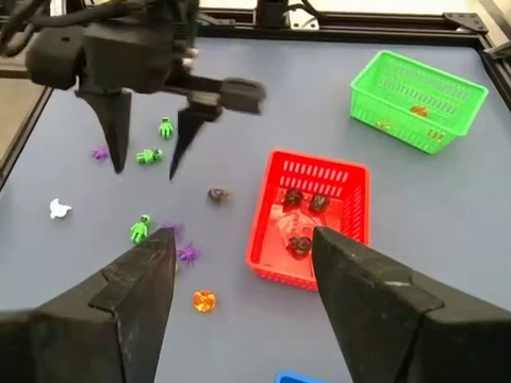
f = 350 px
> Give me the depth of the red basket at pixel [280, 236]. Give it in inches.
15.9in
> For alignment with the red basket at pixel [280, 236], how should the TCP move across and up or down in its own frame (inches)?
right 2.8in, then down 5.4in
